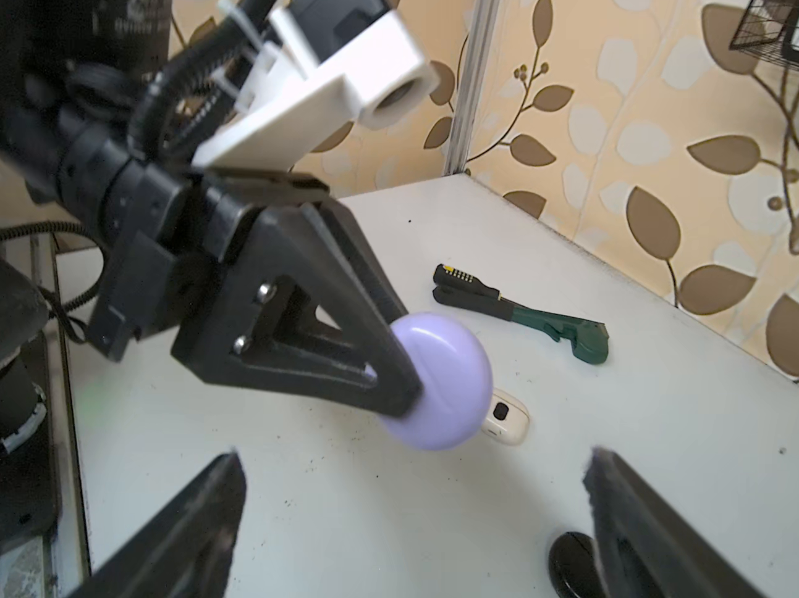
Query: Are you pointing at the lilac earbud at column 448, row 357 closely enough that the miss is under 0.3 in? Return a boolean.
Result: False
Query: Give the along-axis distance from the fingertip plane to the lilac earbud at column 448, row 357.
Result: For the fingertips to be even with the lilac earbud at column 448, row 357, the arm must advance 0.055 m.
